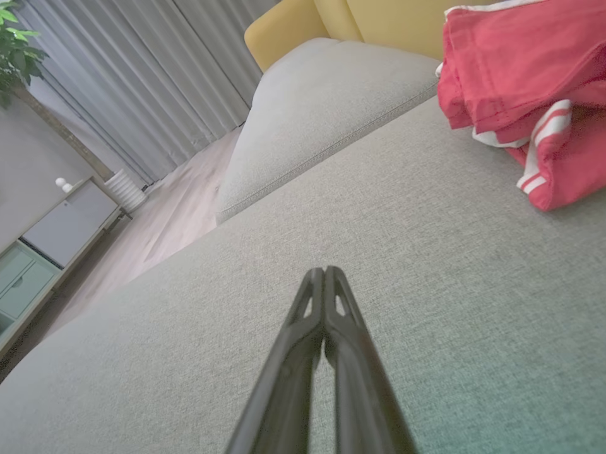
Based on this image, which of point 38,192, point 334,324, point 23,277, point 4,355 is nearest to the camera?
point 334,324

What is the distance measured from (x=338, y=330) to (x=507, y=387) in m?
0.097

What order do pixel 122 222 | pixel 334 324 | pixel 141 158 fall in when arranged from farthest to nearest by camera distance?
pixel 141 158 > pixel 122 222 > pixel 334 324

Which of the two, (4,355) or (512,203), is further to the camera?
(4,355)

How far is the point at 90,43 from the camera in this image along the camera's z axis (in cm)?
325.4

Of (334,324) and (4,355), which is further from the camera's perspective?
(4,355)

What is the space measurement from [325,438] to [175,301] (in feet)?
0.750

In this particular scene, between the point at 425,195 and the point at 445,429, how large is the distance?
157 millimetres

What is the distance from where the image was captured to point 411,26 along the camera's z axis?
75.2 centimetres

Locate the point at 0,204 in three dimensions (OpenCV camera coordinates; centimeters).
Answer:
(-224.4, -16.7, 237.2)

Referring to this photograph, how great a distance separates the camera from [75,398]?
0.294m

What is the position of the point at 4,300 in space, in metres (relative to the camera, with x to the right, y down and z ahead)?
(-1.717, 0.422, 1.793)

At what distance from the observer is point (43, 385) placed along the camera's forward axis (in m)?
0.364

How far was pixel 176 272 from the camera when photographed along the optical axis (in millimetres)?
383

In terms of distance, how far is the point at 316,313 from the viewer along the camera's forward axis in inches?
3.19

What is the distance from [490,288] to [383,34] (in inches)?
44.05

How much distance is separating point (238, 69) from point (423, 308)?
12.385ft

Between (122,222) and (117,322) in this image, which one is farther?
(122,222)

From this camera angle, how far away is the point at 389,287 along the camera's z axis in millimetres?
184

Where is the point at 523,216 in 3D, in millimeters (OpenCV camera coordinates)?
(127, -6, 171)

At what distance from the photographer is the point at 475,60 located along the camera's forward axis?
8.19 inches

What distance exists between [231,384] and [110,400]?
13.9cm

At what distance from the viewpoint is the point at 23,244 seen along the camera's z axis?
6.699 ft
